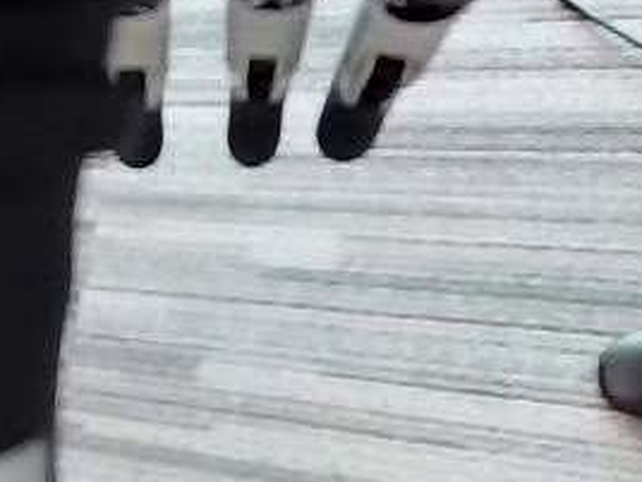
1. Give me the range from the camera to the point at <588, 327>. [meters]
Approx. 0.63 meters
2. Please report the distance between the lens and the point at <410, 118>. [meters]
Approx. 0.70 meters
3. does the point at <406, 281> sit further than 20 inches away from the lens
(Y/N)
Y
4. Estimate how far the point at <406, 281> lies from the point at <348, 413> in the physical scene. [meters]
Approx. 0.12 meters
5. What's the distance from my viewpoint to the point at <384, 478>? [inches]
Approx. 23 inches
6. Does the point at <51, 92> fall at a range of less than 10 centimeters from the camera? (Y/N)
Y
